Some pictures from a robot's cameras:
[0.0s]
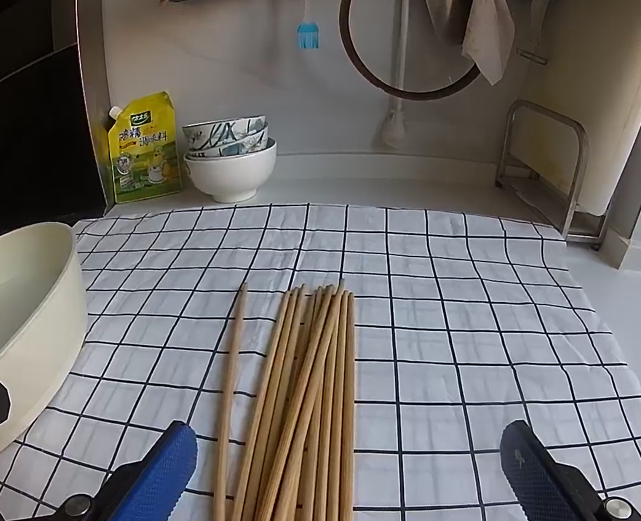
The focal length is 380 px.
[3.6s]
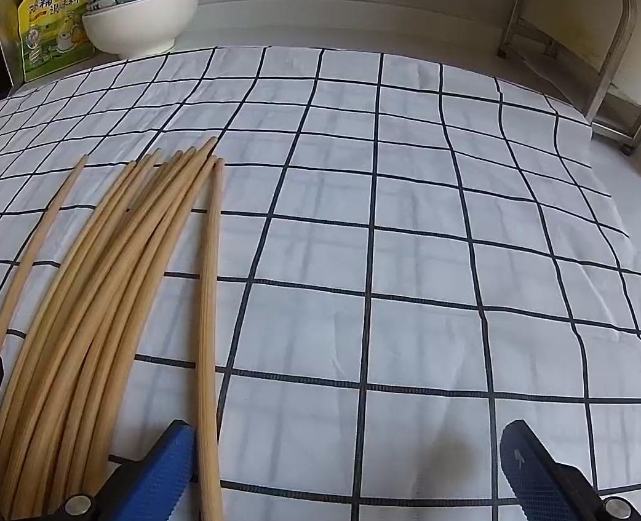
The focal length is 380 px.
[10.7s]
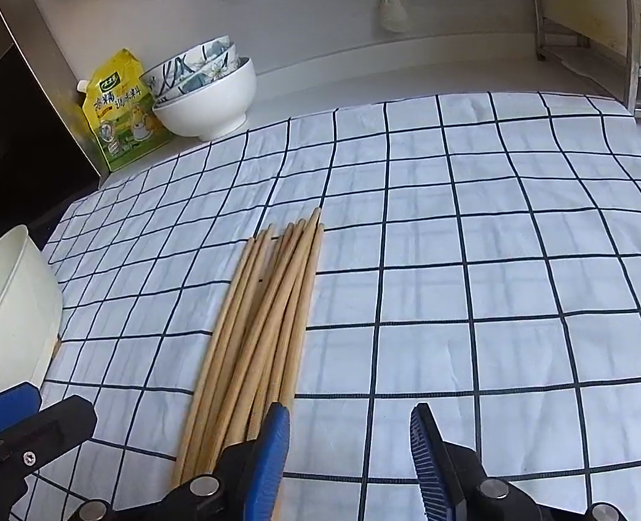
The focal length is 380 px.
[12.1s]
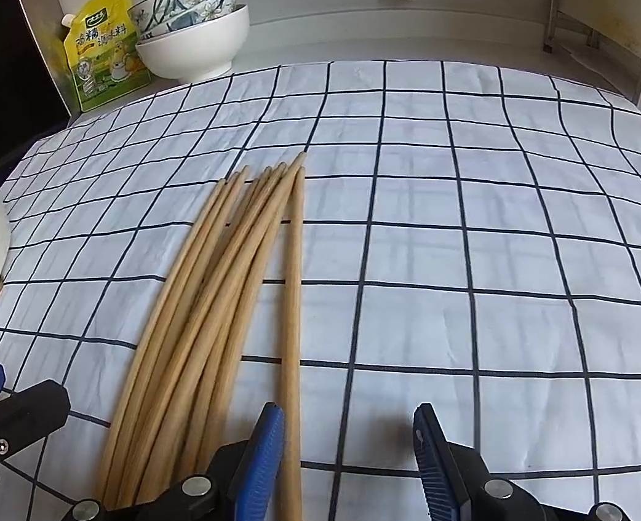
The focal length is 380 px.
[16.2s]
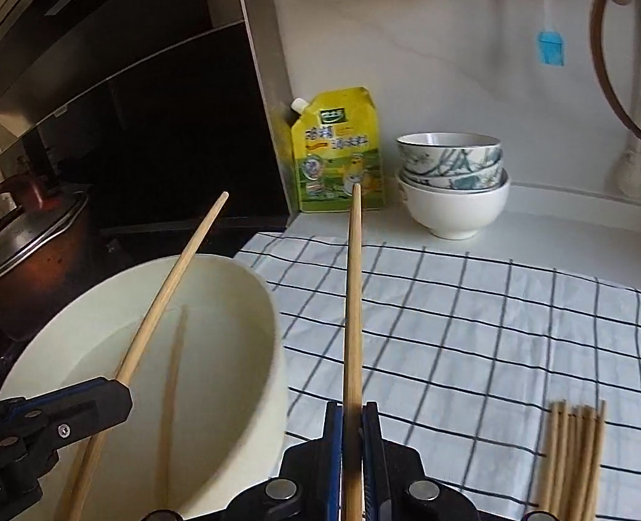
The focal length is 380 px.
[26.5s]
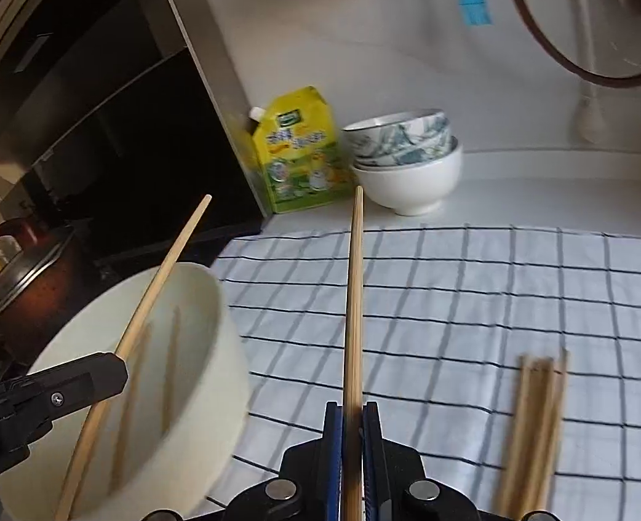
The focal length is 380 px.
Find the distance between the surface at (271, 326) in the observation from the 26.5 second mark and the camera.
35.9 centimeters
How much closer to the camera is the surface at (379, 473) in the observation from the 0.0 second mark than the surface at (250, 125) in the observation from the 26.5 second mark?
34.6 centimeters
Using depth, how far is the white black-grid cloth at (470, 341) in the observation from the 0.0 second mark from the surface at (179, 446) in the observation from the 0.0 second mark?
25.1 centimeters
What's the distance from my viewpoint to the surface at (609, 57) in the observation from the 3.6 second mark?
21.5 centimeters
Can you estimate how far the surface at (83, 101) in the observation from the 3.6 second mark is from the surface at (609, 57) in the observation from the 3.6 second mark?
44.8 centimeters
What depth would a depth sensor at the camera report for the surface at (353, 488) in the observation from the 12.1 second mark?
10.5 centimeters
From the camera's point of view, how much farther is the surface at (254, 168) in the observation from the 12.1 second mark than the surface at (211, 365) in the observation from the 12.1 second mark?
9.8 centimeters
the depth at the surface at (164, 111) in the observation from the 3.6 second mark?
24.6 centimeters
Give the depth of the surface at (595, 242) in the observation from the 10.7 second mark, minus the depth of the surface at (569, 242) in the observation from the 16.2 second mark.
-22.2 centimeters
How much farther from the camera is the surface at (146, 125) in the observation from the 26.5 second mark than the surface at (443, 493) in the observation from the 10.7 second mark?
44.4 centimeters
